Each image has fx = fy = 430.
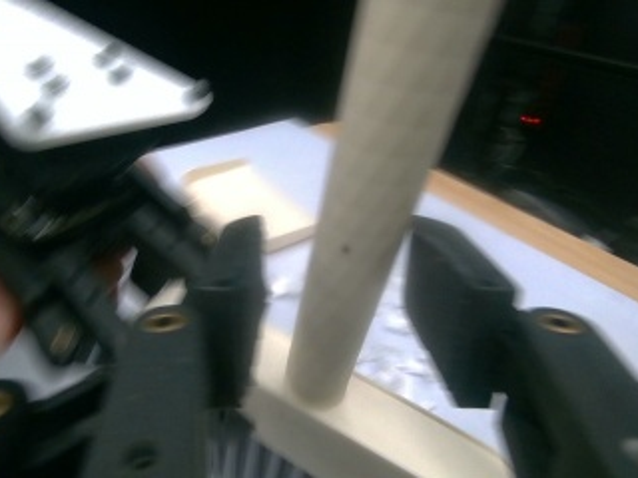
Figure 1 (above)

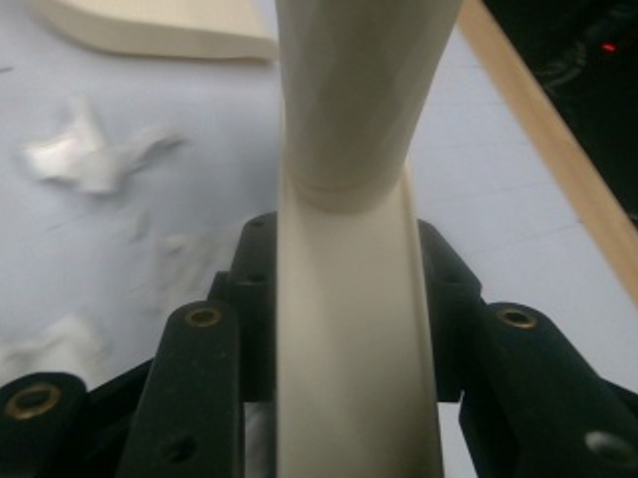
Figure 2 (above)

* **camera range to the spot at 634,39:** 1.48 meters
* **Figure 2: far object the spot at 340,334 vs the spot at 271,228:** the spot at 271,228
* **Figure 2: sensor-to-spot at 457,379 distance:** 0.08 meters
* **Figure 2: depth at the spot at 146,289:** 0.13 meters
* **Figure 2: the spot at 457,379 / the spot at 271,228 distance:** 0.05 meters
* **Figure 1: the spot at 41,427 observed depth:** 0.06 meters
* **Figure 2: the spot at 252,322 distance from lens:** 0.08 meters
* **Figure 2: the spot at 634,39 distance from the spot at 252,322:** 1.88 meters
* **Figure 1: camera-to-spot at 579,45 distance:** 1.41 meters
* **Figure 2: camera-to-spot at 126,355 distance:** 0.12 meters
